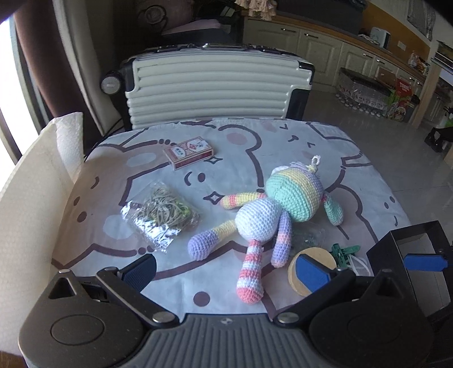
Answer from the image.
farther item, the pastel crocheted doll at pixel (x=263, y=215) vs the cream suitcase at pixel (x=209, y=85)	cream suitcase
length estimate for the red card box at pixel (x=188, y=151) (centimetres)	8.7
